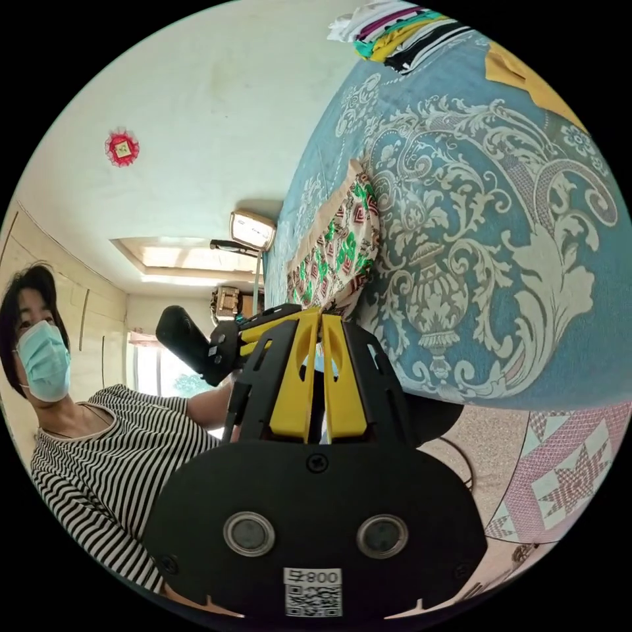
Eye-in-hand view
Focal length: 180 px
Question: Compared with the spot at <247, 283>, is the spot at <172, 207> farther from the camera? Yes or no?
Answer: no

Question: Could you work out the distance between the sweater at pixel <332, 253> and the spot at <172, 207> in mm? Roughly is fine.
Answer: 1855

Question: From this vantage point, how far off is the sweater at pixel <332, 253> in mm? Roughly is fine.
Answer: 476

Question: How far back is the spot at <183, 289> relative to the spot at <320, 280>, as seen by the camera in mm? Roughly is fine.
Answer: 2873

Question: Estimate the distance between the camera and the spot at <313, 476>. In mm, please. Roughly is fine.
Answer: 42

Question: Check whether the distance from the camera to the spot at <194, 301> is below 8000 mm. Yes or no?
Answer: yes

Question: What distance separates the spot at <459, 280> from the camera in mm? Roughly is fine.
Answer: 170

